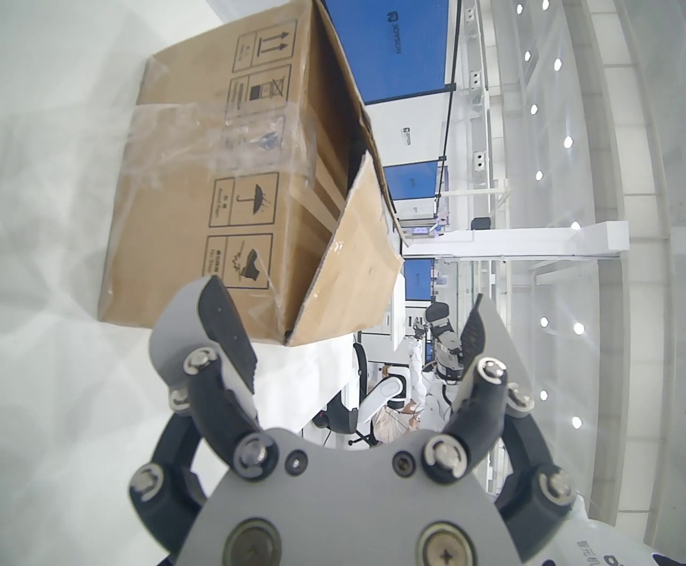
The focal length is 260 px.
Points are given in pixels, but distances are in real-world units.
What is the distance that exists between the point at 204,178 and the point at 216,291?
124 mm

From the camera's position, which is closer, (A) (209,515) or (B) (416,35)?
(A) (209,515)

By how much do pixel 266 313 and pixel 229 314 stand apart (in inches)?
1.71

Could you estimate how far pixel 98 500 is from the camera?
17.9 cm

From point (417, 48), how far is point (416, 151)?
1.61 meters

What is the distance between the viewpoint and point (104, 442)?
187 mm

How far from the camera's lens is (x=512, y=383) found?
0.255ft

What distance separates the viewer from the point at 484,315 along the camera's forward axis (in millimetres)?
102

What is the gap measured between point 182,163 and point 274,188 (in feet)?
0.30

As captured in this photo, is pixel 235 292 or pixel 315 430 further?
pixel 315 430

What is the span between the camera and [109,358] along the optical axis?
0.639 ft

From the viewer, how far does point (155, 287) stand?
0.18 metres

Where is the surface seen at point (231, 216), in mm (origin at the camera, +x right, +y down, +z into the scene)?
(-79, -44, 169)

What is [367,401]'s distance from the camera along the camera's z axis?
82.06 inches

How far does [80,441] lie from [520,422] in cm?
28.0

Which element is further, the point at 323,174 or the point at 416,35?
the point at 416,35

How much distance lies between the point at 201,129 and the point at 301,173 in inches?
3.67

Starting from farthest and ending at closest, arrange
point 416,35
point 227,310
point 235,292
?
point 416,35 > point 235,292 > point 227,310

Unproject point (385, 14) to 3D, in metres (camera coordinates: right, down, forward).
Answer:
(0.268, -2.098, 1.867)

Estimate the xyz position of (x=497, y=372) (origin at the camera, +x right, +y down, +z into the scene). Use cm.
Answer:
(4.4, 2.7, 7.6)

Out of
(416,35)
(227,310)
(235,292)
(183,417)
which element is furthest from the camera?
(416,35)

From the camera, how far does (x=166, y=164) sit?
0.637 feet

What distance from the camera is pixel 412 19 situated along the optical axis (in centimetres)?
189.2
